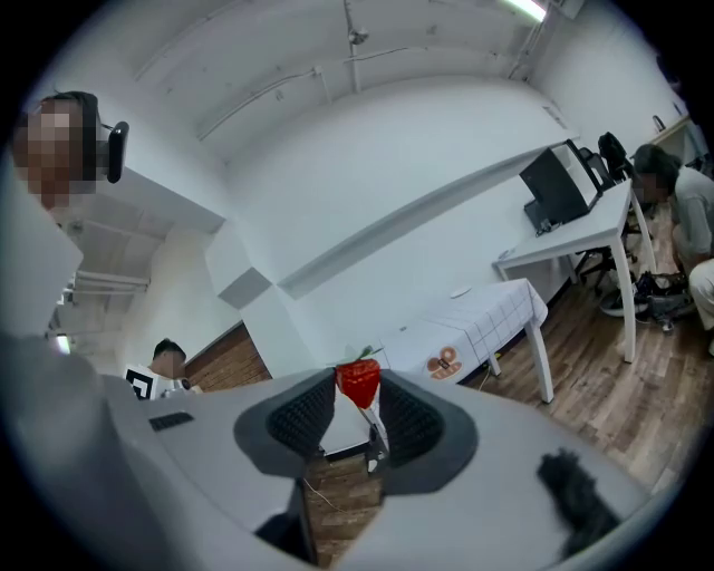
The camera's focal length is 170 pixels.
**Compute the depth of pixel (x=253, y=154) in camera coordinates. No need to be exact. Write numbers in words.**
one hundred thirty-two centimetres

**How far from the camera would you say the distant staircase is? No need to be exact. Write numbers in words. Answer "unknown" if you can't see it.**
unknown

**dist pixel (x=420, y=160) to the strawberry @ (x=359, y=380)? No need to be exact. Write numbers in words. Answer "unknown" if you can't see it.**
one hundred fifty-seven centimetres

